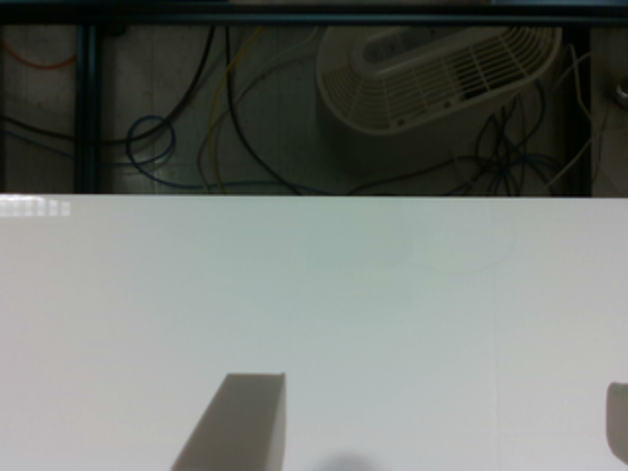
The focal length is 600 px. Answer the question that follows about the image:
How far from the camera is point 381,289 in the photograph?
44.9 centimetres

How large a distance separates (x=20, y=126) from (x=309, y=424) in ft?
4.283

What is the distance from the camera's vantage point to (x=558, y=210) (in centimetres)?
45.3

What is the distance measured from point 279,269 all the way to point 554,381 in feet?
0.714

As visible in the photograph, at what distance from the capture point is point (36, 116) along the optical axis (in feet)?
4.820

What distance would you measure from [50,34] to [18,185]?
376 millimetres

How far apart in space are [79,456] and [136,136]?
1116mm

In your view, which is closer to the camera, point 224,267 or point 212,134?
point 224,267

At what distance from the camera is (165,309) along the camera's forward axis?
45.0 cm

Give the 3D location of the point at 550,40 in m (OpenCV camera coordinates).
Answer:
(0.395, -0.326, 1.020)

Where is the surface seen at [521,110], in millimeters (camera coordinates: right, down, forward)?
(493, -296, 1454)

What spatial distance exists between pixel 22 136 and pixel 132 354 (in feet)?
3.970

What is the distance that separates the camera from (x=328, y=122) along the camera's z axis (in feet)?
3.533

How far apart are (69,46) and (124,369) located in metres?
1.255

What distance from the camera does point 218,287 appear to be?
1.479ft

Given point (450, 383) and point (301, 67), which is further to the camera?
point (301, 67)

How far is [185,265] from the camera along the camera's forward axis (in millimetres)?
452

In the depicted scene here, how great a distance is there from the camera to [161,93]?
1467mm

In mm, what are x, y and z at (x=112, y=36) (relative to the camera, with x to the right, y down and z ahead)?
(-493, -482, 1479)

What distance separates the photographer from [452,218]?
45.3cm
